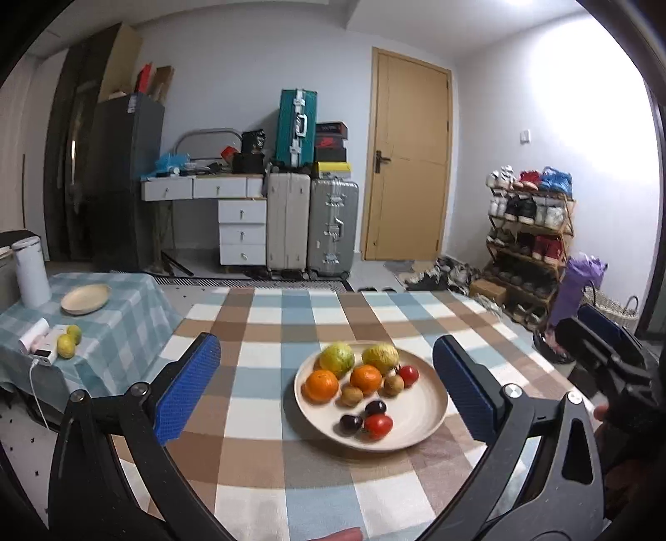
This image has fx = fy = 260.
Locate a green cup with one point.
Green cup not visible

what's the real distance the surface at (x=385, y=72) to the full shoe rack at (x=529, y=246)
7.9 feet

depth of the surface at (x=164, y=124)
6.7 feet

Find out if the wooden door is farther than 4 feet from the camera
Yep

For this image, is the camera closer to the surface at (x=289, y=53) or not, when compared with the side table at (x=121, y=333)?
Nope

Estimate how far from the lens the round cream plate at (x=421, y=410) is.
1.0 feet

